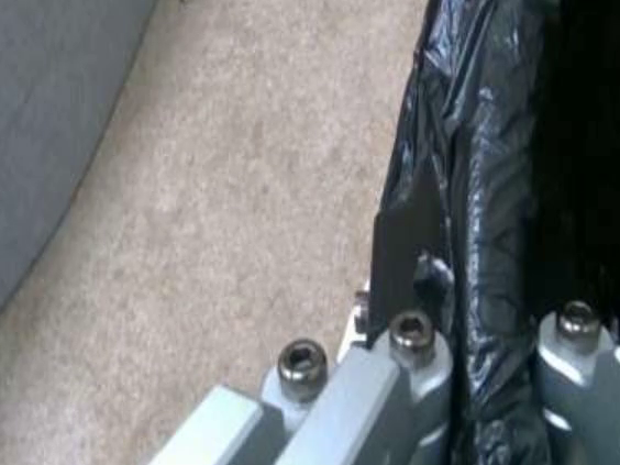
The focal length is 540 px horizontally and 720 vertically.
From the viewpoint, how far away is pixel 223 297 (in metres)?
0.465

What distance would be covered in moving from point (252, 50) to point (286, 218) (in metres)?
0.174

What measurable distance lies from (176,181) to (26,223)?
0.428 ft

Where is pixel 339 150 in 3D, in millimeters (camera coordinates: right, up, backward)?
(28, 57, -498)

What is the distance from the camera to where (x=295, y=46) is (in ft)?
1.864

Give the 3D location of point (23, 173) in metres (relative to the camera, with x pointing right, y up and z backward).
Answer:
(-0.246, 0.039, -0.505)

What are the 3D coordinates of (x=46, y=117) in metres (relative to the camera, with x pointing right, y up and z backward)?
(-0.234, 0.078, -0.517)

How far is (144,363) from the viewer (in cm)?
45.9

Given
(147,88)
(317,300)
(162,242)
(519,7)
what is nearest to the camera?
(519,7)

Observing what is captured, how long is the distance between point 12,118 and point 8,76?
0.086ft

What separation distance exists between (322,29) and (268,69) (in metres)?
0.066

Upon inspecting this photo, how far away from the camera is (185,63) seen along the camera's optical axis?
0.600 m

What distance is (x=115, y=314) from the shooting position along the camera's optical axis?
48.6cm

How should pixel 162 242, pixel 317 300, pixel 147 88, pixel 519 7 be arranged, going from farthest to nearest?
1. pixel 147 88
2. pixel 162 242
3. pixel 317 300
4. pixel 519 7

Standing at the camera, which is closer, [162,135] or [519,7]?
[519,7]

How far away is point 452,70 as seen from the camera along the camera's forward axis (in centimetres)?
13.5

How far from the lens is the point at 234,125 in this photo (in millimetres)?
543

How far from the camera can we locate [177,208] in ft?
1.700

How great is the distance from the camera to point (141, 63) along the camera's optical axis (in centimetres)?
61.7

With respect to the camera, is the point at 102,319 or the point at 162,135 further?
the point at 162,135

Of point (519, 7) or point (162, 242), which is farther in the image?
point (162, 242)

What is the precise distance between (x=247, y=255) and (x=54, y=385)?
0.172 meters

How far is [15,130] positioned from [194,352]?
0.690ft
